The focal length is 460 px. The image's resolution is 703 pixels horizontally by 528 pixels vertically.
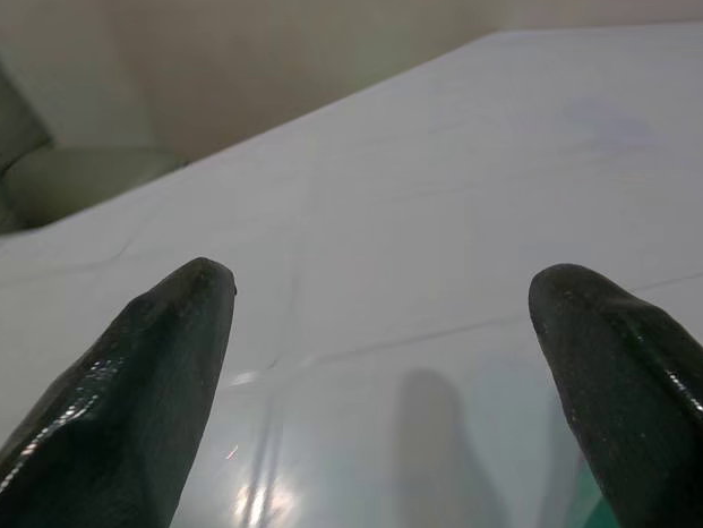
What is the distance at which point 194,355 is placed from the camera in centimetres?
7.8

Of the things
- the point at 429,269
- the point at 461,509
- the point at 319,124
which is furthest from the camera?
the point at 319,124

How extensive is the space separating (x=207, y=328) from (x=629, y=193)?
0.231m

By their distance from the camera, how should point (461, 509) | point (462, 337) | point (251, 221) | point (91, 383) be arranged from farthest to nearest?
point (251, 221) → point (462, 337) → point (461, 509) → point (91, 383)

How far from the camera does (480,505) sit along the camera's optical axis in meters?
0.122

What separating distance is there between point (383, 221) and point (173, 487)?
19.3 centimetres

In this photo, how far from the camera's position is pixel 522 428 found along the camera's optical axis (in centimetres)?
13.7

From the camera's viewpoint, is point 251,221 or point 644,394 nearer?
point 644,394

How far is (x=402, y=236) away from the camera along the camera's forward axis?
0.774 feet

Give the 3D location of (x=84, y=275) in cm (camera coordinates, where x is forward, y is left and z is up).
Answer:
(25.4, 14.8, -0.6)

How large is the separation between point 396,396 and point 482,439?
0.031 metres

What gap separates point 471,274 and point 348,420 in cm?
8.6

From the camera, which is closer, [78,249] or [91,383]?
[91,383]

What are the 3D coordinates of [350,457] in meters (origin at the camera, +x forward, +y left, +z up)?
(0.140, 0.000, -0.058)

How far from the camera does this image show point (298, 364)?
175 mm

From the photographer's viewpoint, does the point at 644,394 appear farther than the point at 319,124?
No

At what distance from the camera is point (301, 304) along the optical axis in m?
0.204

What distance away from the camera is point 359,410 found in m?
0.153

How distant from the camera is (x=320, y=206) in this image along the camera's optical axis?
0.916ft

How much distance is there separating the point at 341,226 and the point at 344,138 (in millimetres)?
146

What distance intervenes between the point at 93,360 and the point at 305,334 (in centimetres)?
12.6

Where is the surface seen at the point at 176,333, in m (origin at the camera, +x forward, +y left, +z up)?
(0.071, 0.027, -0.011)

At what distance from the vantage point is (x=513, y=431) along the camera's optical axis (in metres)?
0.137
